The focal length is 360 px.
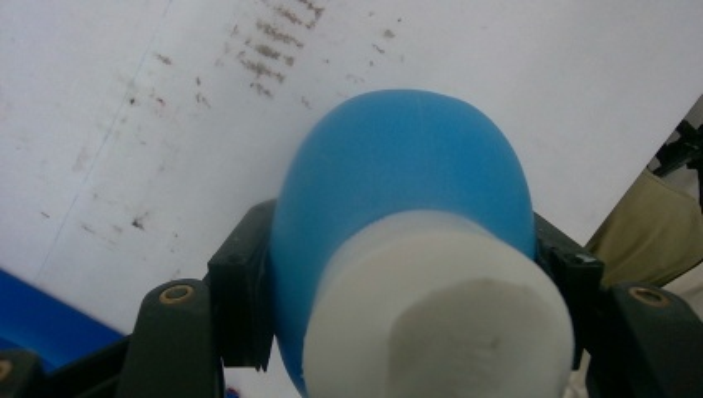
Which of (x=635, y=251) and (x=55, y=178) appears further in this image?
(x=635, y=251)

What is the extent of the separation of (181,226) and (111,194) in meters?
0.047

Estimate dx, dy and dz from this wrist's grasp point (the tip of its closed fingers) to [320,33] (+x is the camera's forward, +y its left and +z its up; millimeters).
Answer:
(97, 28, 104)

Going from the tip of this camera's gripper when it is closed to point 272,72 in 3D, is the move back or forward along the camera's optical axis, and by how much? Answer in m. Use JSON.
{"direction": "forward", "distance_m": 0.100}

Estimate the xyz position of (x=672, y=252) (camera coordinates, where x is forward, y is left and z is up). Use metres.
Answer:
(0.355, -0.318, -0.053)

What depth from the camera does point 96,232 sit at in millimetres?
230

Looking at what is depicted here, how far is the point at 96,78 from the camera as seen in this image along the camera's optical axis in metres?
0.212

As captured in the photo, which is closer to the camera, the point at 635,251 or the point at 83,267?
the point at 83,267

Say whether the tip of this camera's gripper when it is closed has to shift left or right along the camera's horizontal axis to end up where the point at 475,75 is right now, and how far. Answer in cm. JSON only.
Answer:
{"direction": "right", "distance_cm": 6.5}

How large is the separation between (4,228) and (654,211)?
535mm

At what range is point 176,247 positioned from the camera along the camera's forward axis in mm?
233

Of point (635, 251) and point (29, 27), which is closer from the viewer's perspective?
point (29, 27)

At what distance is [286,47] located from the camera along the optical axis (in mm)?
211

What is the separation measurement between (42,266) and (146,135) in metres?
0.114

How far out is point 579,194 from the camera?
9.19 inches

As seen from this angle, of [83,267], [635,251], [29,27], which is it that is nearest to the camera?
[29,27]

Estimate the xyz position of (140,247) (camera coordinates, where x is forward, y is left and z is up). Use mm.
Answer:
(233, 138, -32)

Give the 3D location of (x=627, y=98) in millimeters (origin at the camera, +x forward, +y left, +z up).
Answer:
(222, -171, 63)

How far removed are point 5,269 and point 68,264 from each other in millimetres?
40

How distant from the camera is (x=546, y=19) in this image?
8.33 inches

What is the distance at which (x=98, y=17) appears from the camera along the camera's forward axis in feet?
0.676

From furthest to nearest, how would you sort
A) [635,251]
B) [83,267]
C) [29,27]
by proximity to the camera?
[635,251] → [83,267] → [29,27]

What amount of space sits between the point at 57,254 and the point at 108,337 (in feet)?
0.208

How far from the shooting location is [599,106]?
0.223 meters

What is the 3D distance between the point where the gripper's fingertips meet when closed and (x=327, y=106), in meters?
0.125

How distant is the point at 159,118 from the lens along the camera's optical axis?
0.217m

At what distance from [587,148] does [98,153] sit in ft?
1.007
